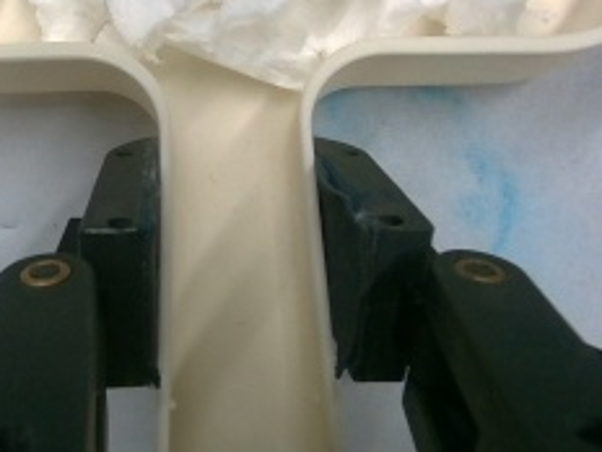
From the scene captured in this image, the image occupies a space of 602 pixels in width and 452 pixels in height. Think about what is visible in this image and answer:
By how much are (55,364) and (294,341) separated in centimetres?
5.1

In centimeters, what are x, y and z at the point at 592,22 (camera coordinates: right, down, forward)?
(5.2, -3.7, 11.3)

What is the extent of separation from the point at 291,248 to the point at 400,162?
1.47 inches

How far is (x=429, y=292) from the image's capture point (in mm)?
78

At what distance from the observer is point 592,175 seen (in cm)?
13.3

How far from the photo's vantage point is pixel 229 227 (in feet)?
0.327

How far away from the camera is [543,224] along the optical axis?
129mm

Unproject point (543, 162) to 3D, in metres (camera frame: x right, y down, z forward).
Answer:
(0.051, -0.014, 0.131)

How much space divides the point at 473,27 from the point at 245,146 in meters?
0.047

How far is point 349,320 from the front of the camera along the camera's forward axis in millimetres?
85

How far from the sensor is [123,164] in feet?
0.296

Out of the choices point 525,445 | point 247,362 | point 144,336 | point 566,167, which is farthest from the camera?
point 566,167

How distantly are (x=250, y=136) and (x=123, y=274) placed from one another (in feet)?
0.131

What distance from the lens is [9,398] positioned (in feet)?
0.167

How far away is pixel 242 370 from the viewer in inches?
3.88

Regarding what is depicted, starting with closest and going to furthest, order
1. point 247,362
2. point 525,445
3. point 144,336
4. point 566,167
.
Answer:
point 525,445 < point 144,336 < point 247,362 < point 566,167

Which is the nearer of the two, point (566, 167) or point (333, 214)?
point (333, 214)

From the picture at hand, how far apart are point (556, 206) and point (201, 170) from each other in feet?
0.254

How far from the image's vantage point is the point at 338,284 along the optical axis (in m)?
0.088

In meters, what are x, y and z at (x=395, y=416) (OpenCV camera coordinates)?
(0.018, 0.038, 0.116)

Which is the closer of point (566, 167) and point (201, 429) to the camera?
point (201, 429)

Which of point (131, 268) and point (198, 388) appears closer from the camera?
point (131, 268)
